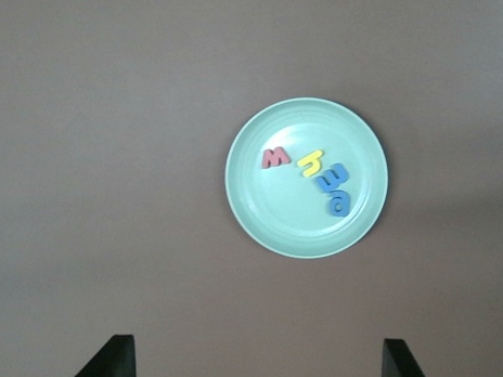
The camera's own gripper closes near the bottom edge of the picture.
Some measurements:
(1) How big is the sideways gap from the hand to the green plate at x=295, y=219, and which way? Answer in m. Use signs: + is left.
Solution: -0.021
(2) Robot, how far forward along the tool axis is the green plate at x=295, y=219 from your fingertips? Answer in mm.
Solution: 386
